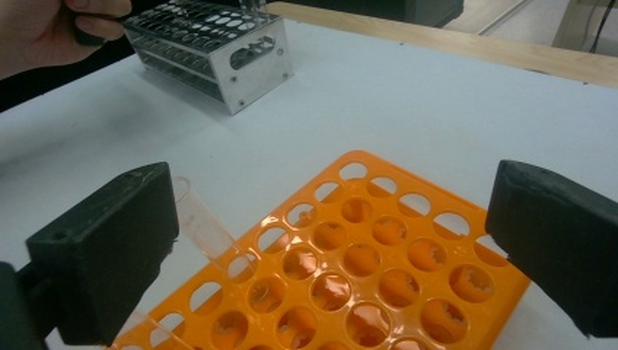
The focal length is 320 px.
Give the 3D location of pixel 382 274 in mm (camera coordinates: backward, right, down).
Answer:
(-151, 35, 48)

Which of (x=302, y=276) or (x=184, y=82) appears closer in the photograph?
(x=302, y=276)

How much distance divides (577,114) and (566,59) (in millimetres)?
141

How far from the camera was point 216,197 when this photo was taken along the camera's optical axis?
0.276 m

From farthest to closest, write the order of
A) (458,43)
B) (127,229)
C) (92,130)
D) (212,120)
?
(458,43) > (92,130) > (212,120) > (127,229)

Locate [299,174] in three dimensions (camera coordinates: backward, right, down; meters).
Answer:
(-0.279, -0.008, 0.000)

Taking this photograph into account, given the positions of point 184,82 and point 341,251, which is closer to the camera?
point 341,251

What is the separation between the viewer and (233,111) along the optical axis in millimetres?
360

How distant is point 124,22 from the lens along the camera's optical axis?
45.2 centimetres

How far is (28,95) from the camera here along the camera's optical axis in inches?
20.40

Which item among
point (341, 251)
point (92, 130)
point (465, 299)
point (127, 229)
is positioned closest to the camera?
point (127, 229)

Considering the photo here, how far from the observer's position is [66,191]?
31.6cm

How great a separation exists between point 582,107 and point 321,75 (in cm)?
26.1

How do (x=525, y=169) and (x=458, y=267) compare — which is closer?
(x=525, y=169)

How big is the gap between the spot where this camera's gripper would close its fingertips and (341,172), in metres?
0.122

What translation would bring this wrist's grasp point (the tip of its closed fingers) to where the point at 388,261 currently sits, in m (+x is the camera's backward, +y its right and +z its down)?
(-0.042, 0.030, 0.036)

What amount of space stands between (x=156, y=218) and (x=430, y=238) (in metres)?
0.132

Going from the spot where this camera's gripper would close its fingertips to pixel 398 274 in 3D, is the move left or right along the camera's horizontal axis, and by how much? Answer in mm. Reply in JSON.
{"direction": "right", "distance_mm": 34}

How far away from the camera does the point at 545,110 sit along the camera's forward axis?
0.282m

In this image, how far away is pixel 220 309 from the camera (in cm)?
15.3

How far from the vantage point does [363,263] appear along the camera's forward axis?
6.33 inches

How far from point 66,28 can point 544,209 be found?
0.371 m

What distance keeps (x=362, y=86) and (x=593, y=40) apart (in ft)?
4.509

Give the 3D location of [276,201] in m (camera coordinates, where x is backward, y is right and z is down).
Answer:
(-0.260, -0.027, 0.022)

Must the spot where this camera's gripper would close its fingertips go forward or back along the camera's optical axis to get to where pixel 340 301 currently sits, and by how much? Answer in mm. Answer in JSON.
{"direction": "forward", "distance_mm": 36}

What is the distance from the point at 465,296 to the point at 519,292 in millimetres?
22

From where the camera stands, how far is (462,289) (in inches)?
5.70
